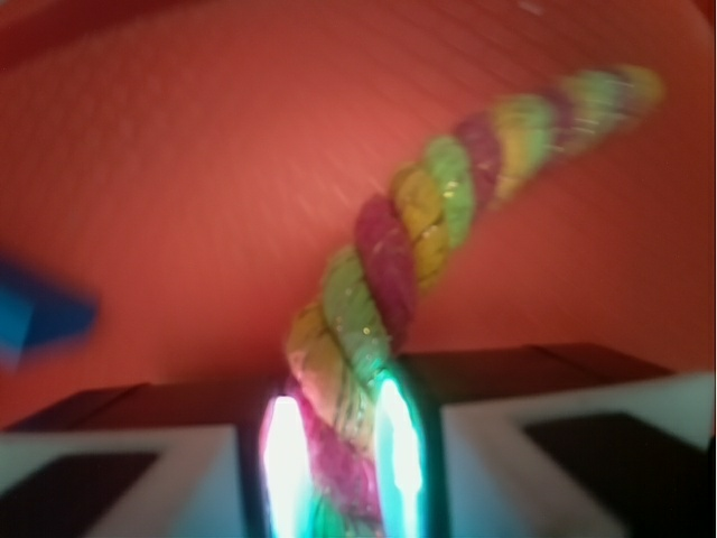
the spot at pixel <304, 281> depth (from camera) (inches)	4.3
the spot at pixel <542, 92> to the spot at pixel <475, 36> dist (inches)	1.0
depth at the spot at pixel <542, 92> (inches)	4.1
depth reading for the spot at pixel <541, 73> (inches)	4.2
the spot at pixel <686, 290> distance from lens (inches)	4.5
